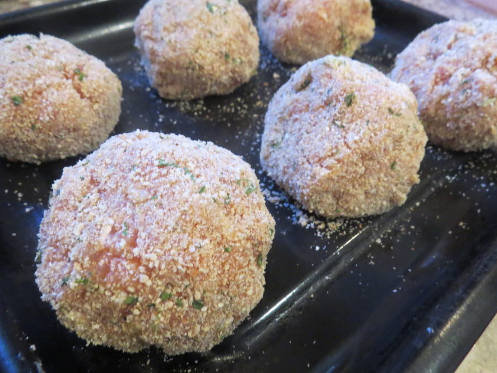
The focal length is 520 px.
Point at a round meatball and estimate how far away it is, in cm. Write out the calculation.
Position in the image: (154, 243)
Opposite edges: (37, 276), (268, 212)
Span in the image = sqrt((268 - 37)^2 + (276 - 212)^2) = 240 px
True span: about 6.8 cm
Depth = focal length * true span / span in the image = 520 * 6.8 / 240 = 14.7 cm
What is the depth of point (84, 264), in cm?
14.0
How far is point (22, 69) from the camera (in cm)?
19.3
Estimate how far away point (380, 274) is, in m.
0.181
